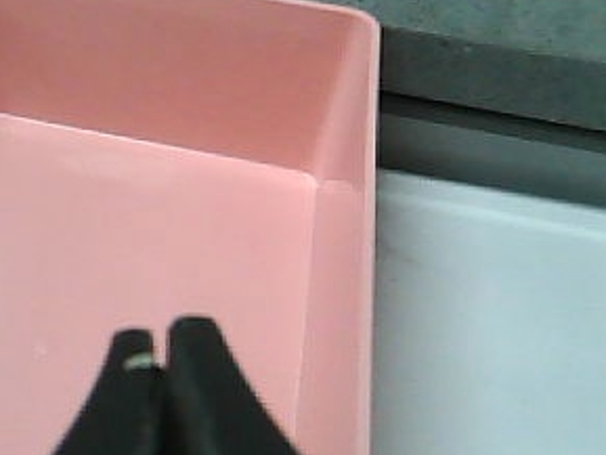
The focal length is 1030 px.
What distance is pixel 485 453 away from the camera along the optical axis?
458 millimetres

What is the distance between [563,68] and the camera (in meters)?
0.523

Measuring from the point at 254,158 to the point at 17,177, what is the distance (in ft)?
0.415

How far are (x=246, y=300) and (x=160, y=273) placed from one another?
4.2cm

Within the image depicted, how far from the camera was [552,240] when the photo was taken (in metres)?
0.566

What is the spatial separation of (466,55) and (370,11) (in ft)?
0.169

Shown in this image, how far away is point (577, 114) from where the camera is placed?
54.2cm

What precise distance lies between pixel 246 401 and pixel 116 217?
0.417m

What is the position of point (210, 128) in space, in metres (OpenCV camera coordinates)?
(-0.048, -0.052, 0.542)

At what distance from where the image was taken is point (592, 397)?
0.494 m

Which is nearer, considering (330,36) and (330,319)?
(330,319)

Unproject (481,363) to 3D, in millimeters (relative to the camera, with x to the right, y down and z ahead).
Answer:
(79, 60, 493)

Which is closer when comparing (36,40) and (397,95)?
(36,40)

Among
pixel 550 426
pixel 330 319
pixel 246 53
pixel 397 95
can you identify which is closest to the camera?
pixel 330 319

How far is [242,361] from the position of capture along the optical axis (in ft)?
1.500

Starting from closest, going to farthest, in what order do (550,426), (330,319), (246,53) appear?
(330,319), (550,426), (246,53)

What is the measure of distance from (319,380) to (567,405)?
133 mm

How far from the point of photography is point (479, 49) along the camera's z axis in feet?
1.696

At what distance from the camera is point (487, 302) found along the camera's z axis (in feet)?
1.716

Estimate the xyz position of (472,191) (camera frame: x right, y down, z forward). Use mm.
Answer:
(91, -20, 582)

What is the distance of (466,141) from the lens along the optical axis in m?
0.567

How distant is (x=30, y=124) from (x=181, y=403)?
1.546ft
